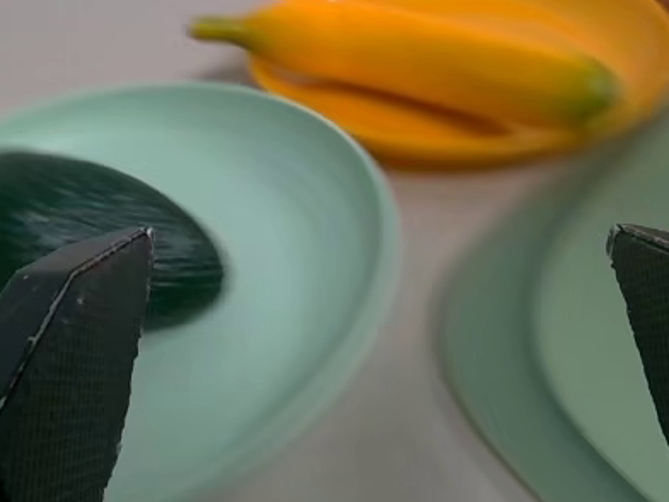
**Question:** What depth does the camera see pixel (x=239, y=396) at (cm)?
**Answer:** 18.0

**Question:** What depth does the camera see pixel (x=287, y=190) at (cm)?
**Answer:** 24.4

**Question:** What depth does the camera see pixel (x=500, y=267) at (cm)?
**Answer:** 21.4

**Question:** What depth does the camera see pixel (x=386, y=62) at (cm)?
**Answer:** 26.9

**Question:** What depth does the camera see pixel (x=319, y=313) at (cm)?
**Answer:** 20.0

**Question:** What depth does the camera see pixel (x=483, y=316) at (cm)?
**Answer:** 20.0

